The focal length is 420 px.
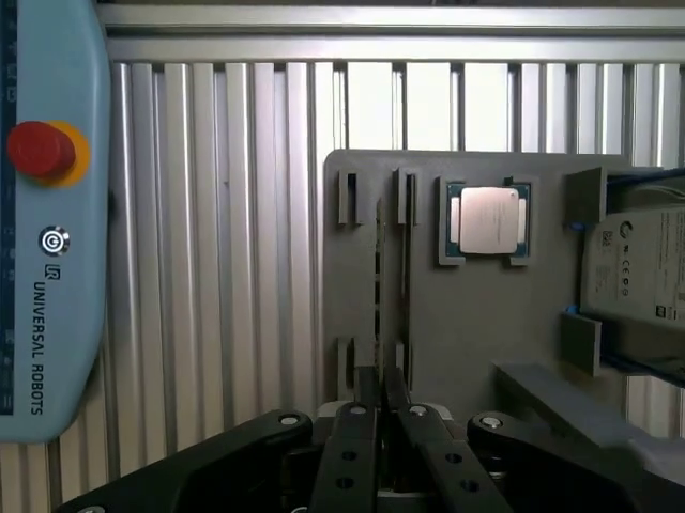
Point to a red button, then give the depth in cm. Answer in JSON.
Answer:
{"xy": [39, 148], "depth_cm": 21.8}

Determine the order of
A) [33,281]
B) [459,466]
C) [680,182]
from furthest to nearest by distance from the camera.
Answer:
[33,281] → [680,182] → [459,466]

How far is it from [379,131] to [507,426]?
0.738ft

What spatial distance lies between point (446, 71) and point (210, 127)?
0.17m

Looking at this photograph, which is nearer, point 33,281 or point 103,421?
point 33,281

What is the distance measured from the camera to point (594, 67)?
289 millimetres

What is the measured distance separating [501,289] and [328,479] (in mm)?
235

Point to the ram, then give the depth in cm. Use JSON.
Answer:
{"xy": [408, 278], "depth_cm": 27.7}

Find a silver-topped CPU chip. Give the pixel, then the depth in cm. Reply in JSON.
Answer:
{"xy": [490, 220], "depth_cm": 26.7}

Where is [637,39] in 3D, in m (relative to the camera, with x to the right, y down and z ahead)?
(0.206, -0.155, 0.290)

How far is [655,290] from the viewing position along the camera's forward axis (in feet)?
0.71

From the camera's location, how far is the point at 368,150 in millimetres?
278

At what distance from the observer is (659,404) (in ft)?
0.99

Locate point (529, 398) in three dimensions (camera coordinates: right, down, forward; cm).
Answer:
(10.6, 7.7, 23.7)

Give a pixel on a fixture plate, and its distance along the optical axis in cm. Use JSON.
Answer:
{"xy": [460, 353], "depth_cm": 28.4}

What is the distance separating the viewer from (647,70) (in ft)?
0.95

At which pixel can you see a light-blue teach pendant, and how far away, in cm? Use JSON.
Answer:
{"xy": [49, 268], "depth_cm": 24.0}

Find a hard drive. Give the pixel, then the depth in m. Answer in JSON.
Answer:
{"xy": [643, 268], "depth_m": 0.224}

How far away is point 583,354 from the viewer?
25.8cm

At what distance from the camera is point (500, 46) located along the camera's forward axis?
0.29m

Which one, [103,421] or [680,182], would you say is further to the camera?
[103,421]

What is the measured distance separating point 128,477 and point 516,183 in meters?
0.26

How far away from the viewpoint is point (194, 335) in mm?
285
